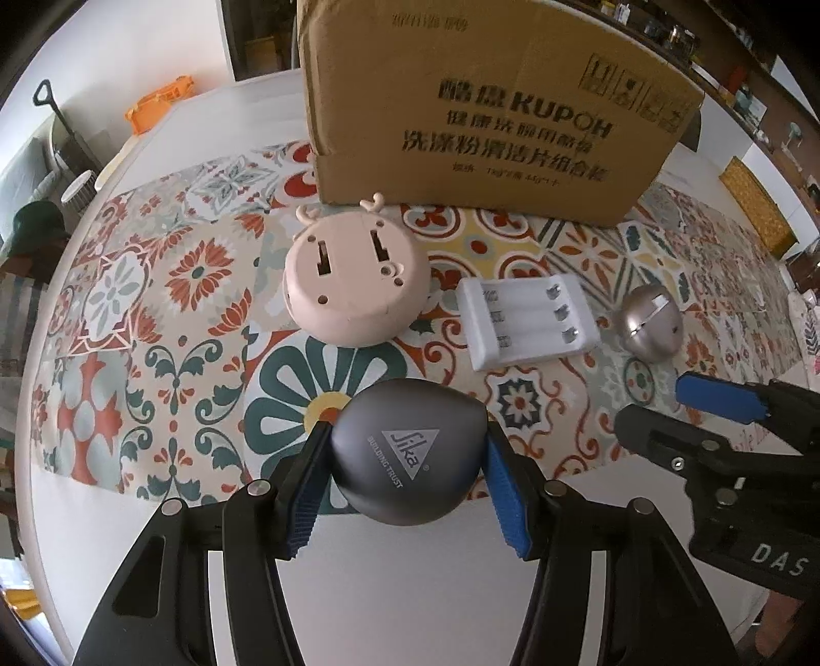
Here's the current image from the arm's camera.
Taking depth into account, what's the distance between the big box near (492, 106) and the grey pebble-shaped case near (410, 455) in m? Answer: 0.165 m
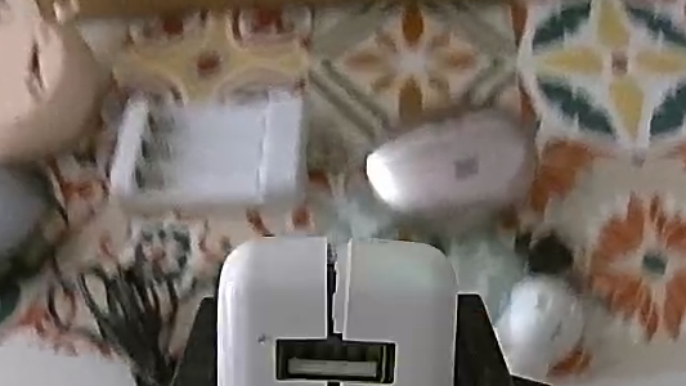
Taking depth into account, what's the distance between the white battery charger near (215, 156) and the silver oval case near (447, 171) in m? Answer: 0.095 m
